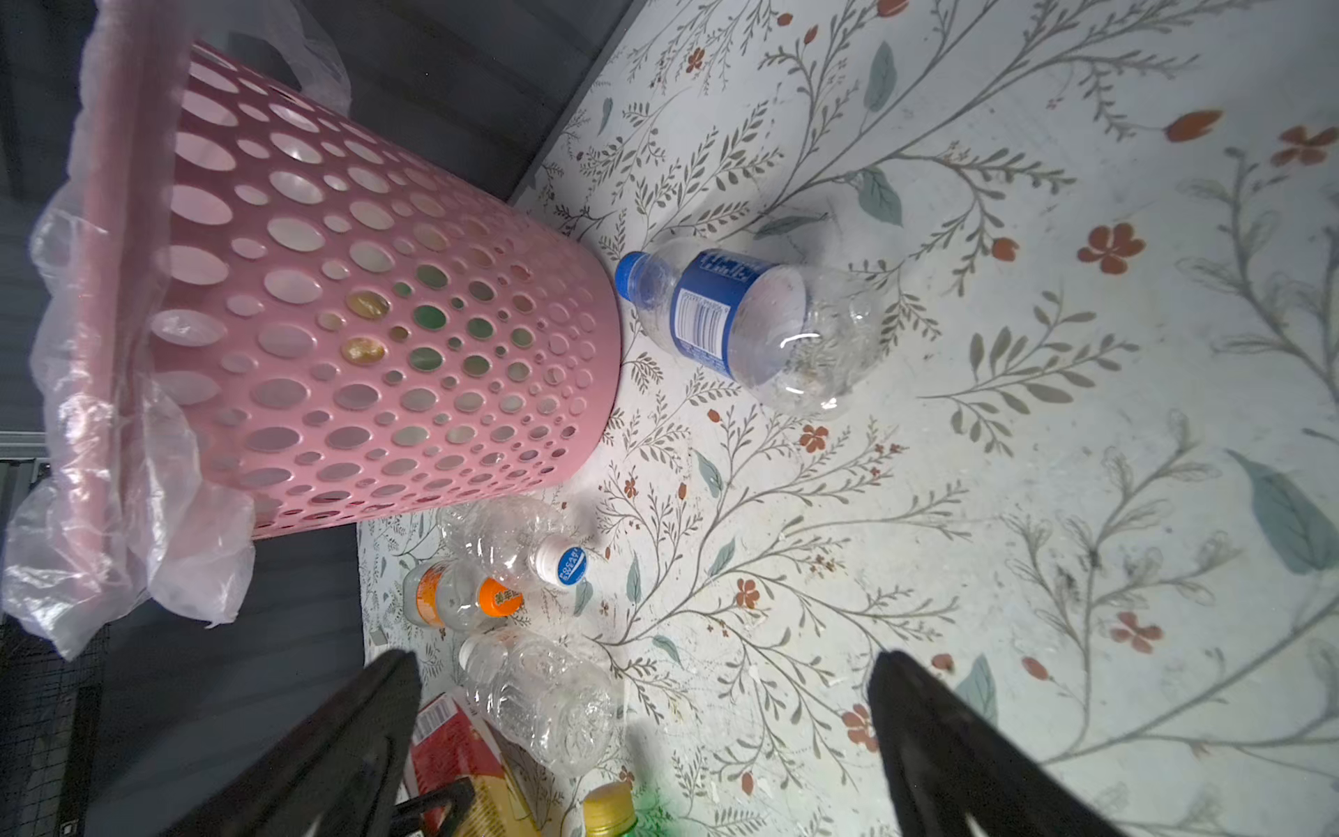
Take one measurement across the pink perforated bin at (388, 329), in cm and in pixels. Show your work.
Real size ~ 18.5 cm
Opposite edges: (256, 511), (438, 168)
Apparent size = sqrt((438 - 256)**2 + (511 - 168)**2) = 388 px
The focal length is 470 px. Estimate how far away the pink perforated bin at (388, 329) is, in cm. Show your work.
Distance from the camera = focal length * real size / apparent size = 470 * 18.5 / 388 = 22.4 cm
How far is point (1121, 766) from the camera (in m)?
0.158
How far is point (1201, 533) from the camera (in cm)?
14.9
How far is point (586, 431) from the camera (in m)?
0.333
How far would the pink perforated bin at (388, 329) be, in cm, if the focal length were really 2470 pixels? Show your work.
Distance from the camera = focal length * real size / apparent size = 2470 * 18.5 / 388 = 117.8 cm
